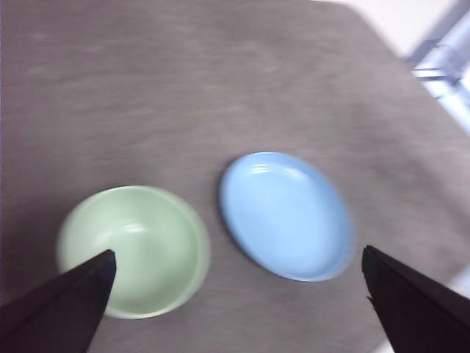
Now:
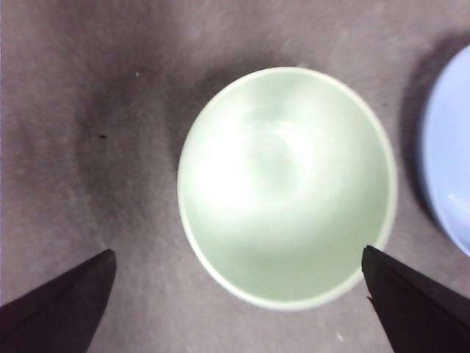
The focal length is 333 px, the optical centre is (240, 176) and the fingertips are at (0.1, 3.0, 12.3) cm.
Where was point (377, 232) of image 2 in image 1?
[194, 270]
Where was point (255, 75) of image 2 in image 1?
[104, 192]
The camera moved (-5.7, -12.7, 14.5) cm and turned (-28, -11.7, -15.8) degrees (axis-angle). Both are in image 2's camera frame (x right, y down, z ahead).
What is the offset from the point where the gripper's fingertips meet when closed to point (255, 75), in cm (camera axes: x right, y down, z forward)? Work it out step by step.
Same point in image 1: (104, 192)
Lens distortion: small
Corrected for the turn = (104, 192) rotated by (28, 11.7, 15.8) degrees = (191, -8)
Disparity in y = -8 − 75 = -83 px
Pixels from centre = -8 − 176 = -184 px
Depth = (focal length × move down − pixels from centre × move ahead) ÷ disparity = (333 × (-12.7) − (-184) × 14.5) ÷ (-83) = (-4229.1 − (-2668)) ÷ (-83) = -1561.1 ÷ (-83) = 18.8 cm
Right of the camera = (x − centre x) × depth ÷ focal length = (255 − 240) × 18.8 ÷ 333 = 0.8 cm
Down from the camera = (y − centre y) × depth ÷ focal length = (75 − 176) × 18.8 ÷ 333 = -5.7 cm
Offset = (right, down, depth) − fingertips = (0.8, -5.7, 18.8) − (0.1, 3.0, 12.3) = (0.7, -8.7, 6.5) cm
Between the fingers? no
